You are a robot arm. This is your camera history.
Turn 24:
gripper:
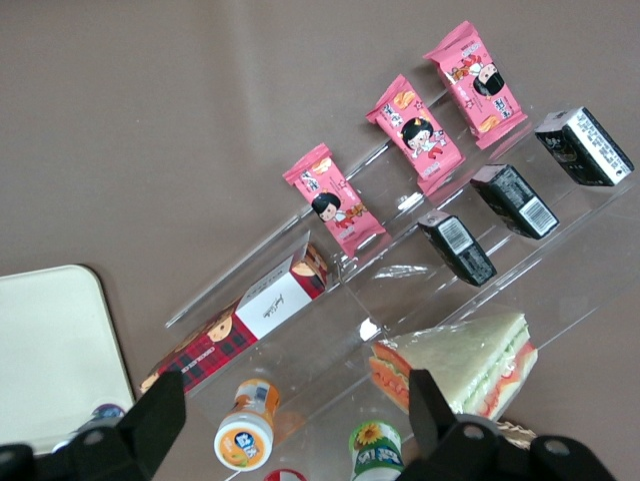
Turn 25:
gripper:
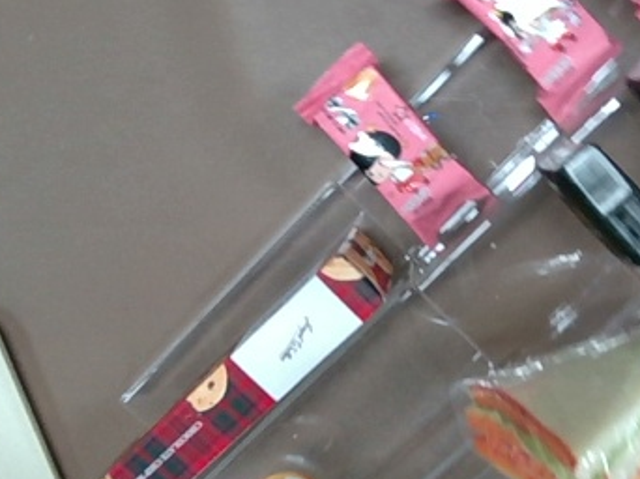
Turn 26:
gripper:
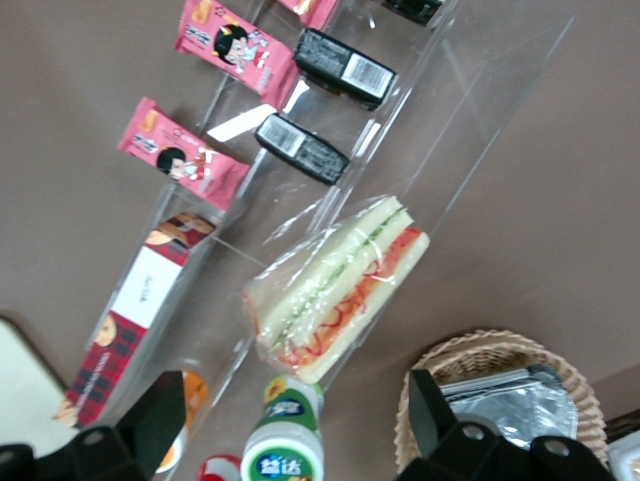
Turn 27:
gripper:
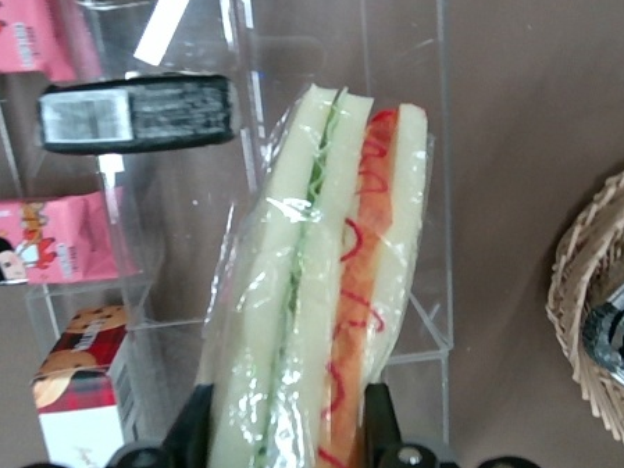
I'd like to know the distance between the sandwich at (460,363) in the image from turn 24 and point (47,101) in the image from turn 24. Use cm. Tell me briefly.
About 56.4 cm, straight-line.
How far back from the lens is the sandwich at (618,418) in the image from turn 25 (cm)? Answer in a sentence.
That's 27.9 cm.
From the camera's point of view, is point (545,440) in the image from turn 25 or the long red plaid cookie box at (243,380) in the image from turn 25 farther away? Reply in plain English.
Probably the long red plaid cookie box at (243,380) in the image from turn 25.
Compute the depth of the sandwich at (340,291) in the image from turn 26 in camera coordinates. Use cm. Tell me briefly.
Somewhere near 23.6 cm.
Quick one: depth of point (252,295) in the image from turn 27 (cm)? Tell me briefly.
Estimated at 14.4 cm.
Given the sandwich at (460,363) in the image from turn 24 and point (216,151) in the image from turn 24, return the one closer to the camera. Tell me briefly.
The sandwich at (460,363) in the image from turn 24.
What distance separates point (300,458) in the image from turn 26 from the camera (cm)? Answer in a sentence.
It's 25.2 cm away.
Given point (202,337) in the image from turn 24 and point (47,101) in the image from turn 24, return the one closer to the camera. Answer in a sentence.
Point (202,337) in the image from turn 24 is in front.
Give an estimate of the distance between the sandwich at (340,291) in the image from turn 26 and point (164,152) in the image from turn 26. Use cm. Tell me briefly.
Straight line: 24.4 cm.
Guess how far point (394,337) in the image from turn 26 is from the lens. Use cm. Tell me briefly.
Maybe 48.1 cm.
